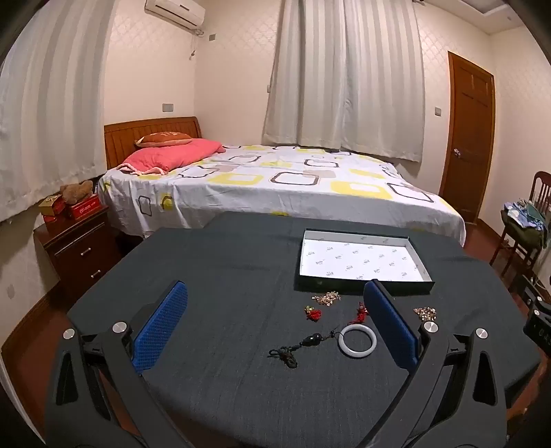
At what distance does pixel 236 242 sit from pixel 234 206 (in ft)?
0.991

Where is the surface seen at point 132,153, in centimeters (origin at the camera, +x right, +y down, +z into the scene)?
(-112.1, -54.2, 132.2)

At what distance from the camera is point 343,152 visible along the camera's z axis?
6.417 ft

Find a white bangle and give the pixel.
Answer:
(358, 340)

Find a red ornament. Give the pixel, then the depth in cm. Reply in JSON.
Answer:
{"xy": [312, 314], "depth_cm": 36.4}

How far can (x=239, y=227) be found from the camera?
0.695 metres

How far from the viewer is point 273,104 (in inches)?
75.36

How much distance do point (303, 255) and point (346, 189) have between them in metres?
0.437

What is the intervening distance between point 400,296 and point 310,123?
187.8 cm

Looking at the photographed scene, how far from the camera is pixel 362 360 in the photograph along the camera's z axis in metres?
0.272

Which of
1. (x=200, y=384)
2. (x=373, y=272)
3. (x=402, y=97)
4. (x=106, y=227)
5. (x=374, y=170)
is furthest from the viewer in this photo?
(x=402, y=97)

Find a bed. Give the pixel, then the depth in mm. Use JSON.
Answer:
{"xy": [276, 183], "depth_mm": 924}

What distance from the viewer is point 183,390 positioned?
0.711 ft

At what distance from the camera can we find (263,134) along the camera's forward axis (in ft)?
6.975

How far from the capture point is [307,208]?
0.809 metres

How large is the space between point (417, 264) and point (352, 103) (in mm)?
1816

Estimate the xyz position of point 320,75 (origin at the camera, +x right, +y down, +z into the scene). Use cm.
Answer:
(43.4, -142.5, 166.3)

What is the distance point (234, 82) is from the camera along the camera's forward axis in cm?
192.4

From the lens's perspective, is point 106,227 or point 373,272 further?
point 106,227

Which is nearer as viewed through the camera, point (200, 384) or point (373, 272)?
point (200, 384)

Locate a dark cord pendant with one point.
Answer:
(300,346)
